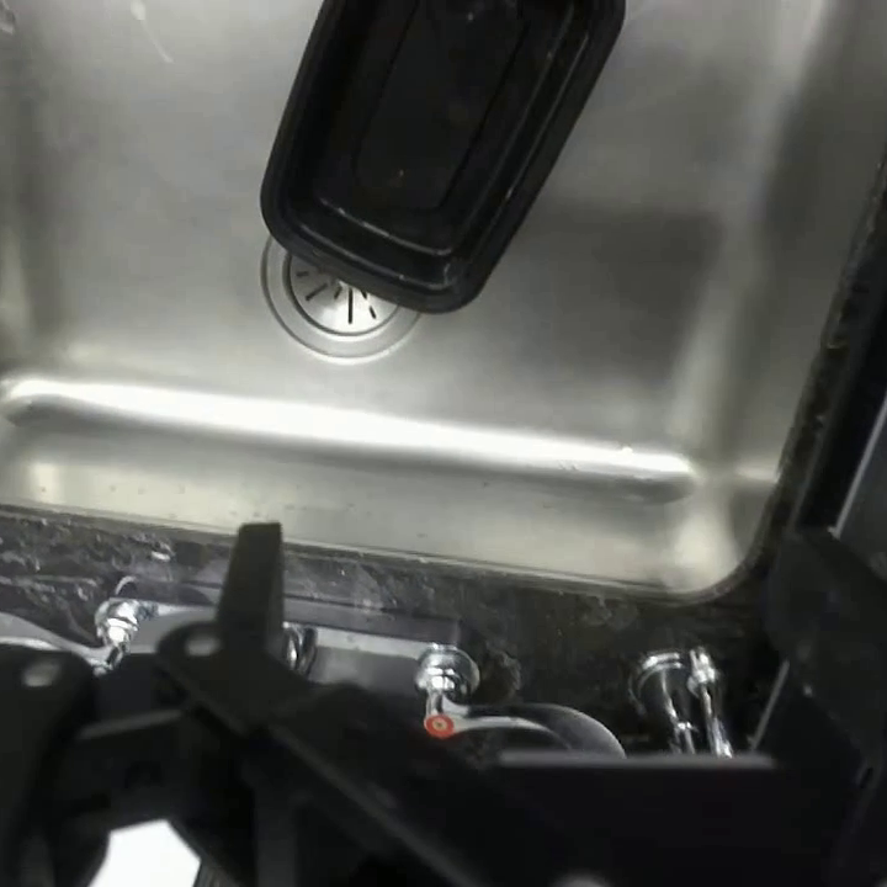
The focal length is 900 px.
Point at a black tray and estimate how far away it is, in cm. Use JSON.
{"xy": [441, 90], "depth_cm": 55.9}
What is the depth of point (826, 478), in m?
0.43
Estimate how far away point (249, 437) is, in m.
0.68
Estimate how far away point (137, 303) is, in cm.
66.2
